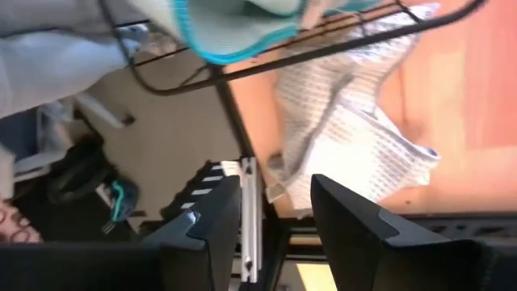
From the current fingertip position, the light blue microfiber towel at (229, 28) is reached by moving 2.8 cm to the left, 6.5 cm up and 7.6 cm forward.
